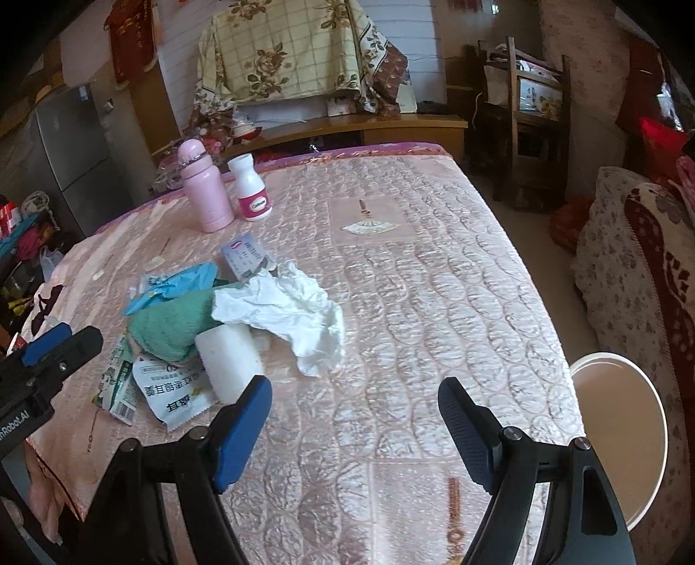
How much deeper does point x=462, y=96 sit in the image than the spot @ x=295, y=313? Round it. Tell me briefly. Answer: The gap is 90 cm.
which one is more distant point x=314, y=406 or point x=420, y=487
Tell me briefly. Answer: Point x=314, y=406, I'd say.
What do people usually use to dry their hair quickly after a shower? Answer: A hair dryer
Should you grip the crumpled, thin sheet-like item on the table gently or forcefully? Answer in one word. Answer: Gently
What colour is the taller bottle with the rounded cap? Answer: Pink
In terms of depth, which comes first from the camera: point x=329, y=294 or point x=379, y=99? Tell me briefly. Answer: It's point x=329, y=294.
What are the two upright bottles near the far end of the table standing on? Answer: A quilted tablecloth
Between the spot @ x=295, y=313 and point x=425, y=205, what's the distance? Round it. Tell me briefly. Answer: About 27 cm.
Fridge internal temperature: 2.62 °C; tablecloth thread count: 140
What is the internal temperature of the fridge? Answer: 2.62 °C
